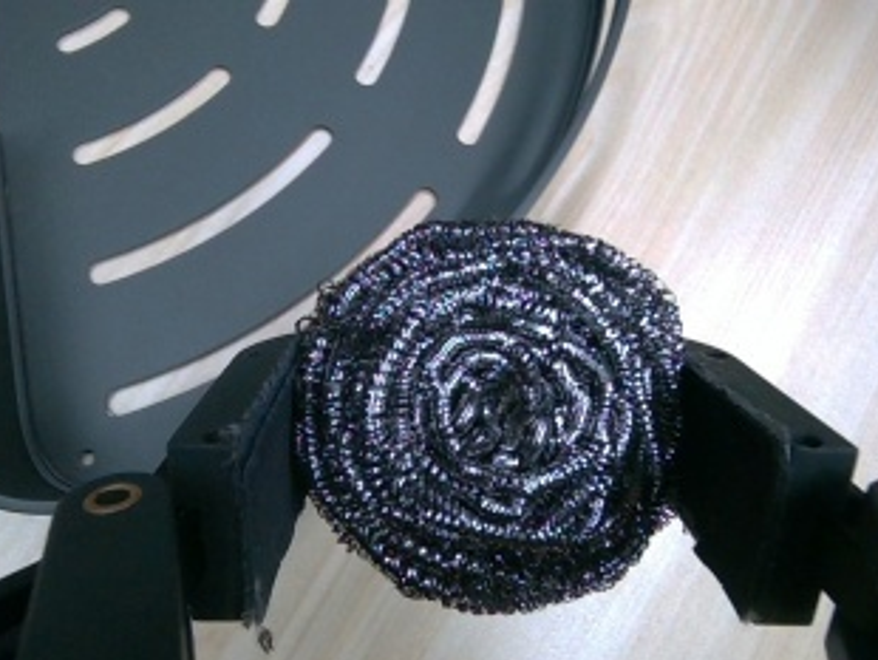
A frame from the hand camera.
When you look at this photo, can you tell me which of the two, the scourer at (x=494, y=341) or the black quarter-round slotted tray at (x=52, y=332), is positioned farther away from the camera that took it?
The black quarter-round slotted tray

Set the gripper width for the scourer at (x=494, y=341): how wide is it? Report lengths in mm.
54 mm

